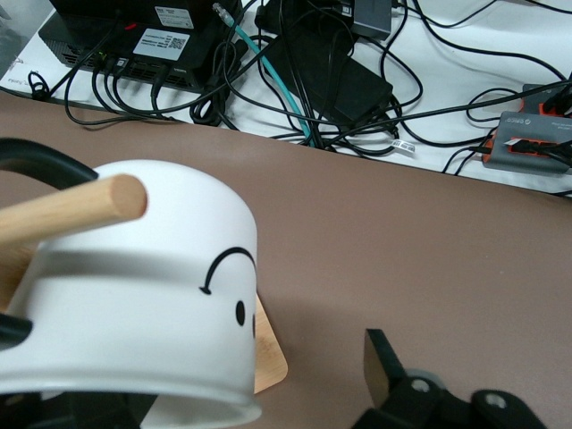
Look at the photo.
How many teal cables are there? One
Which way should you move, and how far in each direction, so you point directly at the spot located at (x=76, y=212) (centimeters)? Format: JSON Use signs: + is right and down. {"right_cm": -3.2, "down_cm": -7.2}
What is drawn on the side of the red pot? The pot is white, not red; it has a simple face
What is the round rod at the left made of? Wood, it seems
